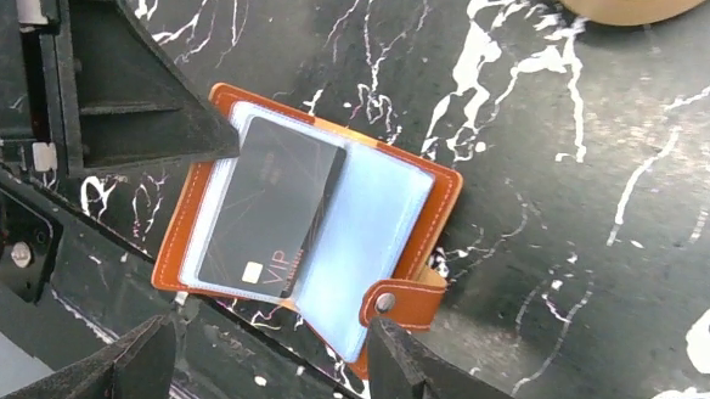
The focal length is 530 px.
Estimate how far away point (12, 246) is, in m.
0.407
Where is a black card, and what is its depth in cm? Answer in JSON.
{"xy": [288, 202], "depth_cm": 23.6}
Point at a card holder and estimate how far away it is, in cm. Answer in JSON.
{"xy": [403, 297], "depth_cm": 22.7}
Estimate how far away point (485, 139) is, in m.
0.249
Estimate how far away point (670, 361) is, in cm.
22.5
